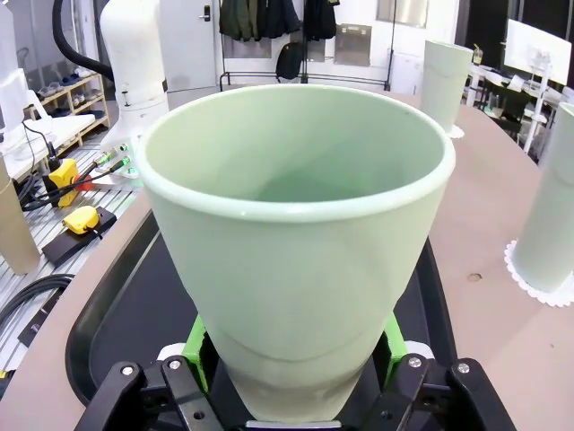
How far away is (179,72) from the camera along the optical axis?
143.79 inches

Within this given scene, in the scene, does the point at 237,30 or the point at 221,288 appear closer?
the point at 221,288

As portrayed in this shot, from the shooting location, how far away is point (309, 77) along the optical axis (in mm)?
3638

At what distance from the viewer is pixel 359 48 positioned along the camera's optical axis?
3.36 m

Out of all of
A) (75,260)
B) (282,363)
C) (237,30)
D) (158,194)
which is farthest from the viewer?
(237,30)

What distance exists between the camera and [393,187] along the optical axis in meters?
0.10

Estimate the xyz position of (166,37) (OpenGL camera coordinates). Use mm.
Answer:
(-1519, 2329, -3364)

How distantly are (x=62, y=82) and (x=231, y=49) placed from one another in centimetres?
201.5

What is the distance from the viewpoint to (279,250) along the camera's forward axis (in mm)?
60

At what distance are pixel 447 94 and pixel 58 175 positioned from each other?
2.443 feet

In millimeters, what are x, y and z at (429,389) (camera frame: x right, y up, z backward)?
(47, -55, -91)

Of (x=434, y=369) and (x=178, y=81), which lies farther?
(x=178, y=81)

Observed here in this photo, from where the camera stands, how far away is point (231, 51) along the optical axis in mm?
3501

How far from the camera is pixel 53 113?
226.2 centimetres

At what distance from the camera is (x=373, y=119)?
0.10 m

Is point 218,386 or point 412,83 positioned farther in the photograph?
point 412,83

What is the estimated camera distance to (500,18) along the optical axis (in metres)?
2.91

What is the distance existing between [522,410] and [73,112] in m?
3.31

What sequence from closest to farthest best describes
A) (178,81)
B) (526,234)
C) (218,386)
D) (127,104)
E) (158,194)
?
(158,194) → (218,386) → (526,234) → (127,104) → (178,81)

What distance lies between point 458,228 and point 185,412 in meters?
0.31

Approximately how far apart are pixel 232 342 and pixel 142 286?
0.18 metres

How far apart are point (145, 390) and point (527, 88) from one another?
311.5 cm

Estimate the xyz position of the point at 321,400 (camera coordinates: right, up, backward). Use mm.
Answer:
(13, -72, -118)
